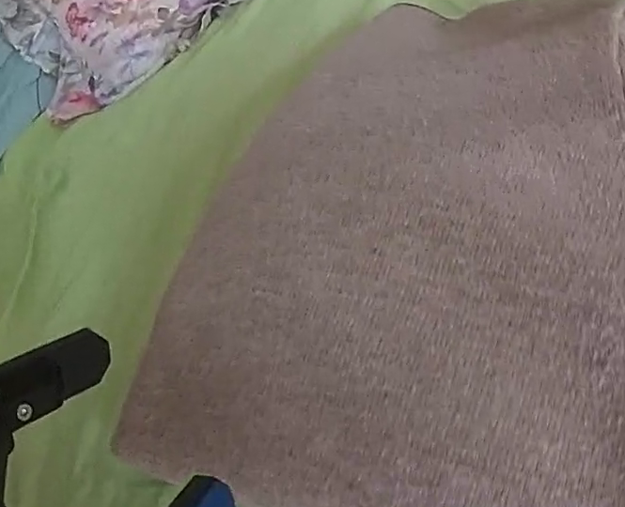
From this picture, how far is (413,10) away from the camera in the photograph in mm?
381

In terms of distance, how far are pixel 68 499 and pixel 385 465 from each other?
0.194 meters

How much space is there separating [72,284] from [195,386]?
21.5cm

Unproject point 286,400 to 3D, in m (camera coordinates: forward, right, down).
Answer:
(0.183, -0.010, 0.047)

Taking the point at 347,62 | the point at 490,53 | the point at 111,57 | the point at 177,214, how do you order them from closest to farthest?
the point at 490,53 < the point at 347,62 < the point at 177,214 < the point at 111,57

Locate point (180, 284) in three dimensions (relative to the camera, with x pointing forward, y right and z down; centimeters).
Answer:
(23.4, -5.5, 1.1)

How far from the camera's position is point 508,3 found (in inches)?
12.15

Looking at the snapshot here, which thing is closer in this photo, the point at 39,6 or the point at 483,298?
the point at 483,298

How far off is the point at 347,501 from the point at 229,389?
0.060 metres

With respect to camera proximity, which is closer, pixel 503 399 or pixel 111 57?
pixel 503 399

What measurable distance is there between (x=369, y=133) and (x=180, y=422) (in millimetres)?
138

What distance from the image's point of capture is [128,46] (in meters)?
0.576

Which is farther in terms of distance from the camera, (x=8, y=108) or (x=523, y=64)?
(x=8, y=108)

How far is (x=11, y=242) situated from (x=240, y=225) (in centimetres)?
32.8

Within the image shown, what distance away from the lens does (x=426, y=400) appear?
161 millimetres

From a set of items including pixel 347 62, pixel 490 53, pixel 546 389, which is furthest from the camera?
pixel 347 62

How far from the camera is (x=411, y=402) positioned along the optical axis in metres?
0.163

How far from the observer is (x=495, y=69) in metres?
0.249

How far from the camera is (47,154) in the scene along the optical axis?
21.65 inches

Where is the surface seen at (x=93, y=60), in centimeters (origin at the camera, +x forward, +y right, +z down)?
(58.4, -25.1, -21.0)

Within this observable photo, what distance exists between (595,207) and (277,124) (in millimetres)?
160

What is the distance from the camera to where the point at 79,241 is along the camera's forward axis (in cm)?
41.5

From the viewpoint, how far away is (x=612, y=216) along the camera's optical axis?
0.568 feet
